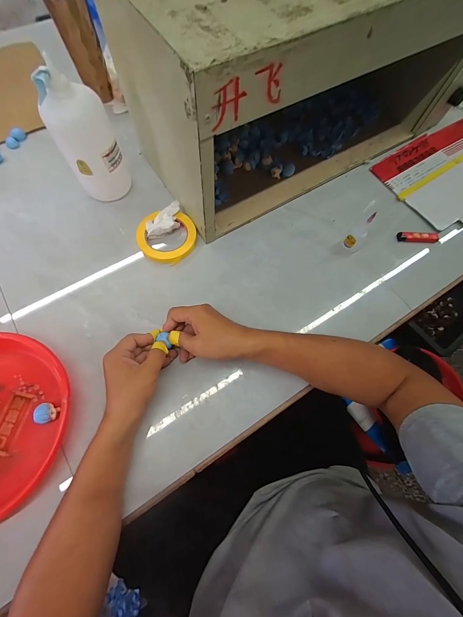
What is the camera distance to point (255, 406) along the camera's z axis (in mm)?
405

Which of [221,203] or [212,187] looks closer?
[212,187]

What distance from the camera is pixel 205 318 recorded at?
0.38 m

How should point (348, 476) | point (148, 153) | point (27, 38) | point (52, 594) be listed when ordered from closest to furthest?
point (52, 594) < point (348, 476) < point (148, 153) < point (27, 38)

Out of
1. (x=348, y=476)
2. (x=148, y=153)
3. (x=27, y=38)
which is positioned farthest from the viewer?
(x=27, y=38)

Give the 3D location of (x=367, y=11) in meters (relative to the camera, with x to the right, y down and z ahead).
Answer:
(0.153, -0.333, 0.294)

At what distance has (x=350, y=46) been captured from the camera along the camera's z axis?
0.32 m

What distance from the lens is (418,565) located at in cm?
21.7

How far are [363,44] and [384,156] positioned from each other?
1.051ft

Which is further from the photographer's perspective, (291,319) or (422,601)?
(291,319)

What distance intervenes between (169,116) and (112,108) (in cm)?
39.6

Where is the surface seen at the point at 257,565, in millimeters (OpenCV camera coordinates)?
(33, 321, 329)

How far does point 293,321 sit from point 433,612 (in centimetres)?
32.9

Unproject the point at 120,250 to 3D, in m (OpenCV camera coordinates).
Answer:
(-0.215, -0.112, 0.508)

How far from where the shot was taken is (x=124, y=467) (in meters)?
0.34

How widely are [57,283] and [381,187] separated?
0.67 m

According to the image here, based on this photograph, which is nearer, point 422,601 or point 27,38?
point 422,601

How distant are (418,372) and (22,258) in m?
0.68

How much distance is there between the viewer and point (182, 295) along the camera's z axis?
467 millimetres

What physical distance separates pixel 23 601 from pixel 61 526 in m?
0.06

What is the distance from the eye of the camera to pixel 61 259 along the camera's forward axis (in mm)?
482

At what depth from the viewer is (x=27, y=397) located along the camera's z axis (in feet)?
1.30

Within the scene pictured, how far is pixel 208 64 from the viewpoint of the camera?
0.25m
